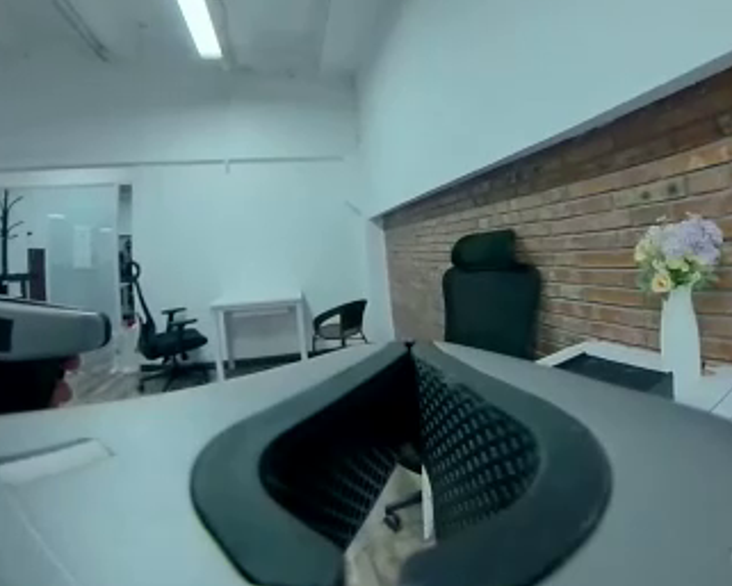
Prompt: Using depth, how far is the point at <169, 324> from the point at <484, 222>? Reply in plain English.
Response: Estimated: 9.8ft.

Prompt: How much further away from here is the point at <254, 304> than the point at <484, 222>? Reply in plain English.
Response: It's 5.5ft deeper.

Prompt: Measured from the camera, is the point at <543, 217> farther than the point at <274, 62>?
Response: no

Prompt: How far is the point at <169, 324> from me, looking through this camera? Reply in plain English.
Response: Estimated at 10.5ft.

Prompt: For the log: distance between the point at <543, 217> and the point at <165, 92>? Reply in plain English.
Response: My estimate is 13.4ft.

